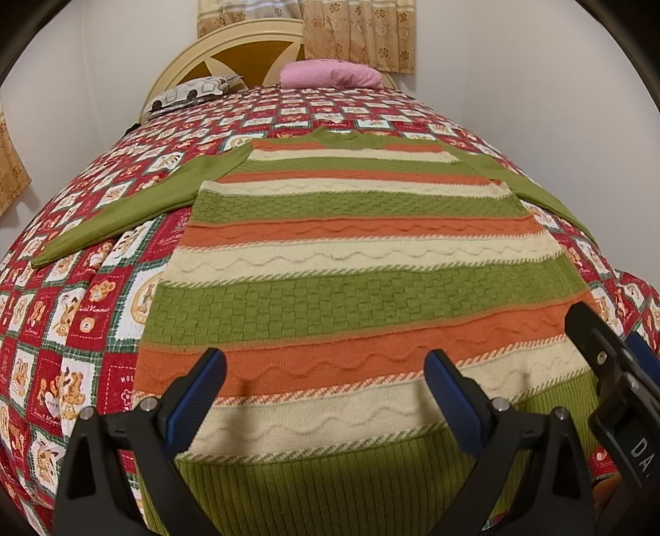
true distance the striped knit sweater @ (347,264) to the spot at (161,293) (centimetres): 15.0
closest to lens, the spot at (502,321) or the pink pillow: spot at (502,321)
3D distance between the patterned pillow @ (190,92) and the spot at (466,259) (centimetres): 162.8
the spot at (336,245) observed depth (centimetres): 20.4
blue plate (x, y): Not in this picture
